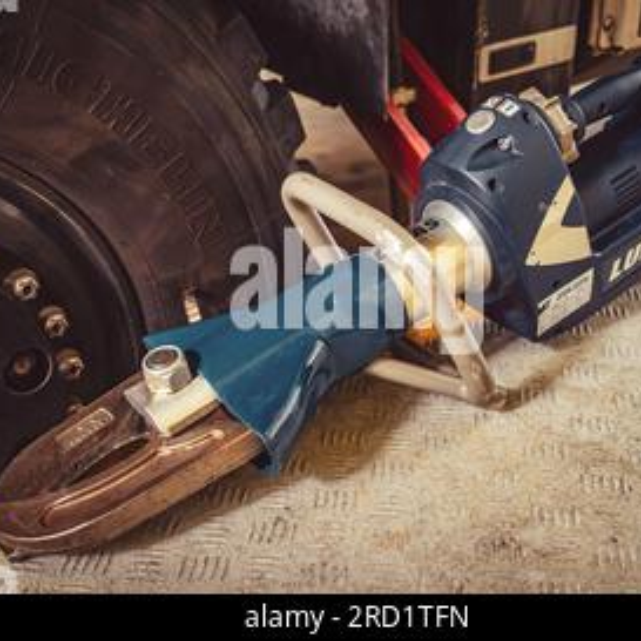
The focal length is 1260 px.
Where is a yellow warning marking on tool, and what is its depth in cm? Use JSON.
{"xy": [557, 233], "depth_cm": 125.6}
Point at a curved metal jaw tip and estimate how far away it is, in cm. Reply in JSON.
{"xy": [109, 475], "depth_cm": 112.1}
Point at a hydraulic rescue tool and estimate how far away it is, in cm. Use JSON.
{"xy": [468, 240], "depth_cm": 122.9}
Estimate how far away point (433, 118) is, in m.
1.50
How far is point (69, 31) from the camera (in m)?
1.18
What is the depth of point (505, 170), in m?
1.22
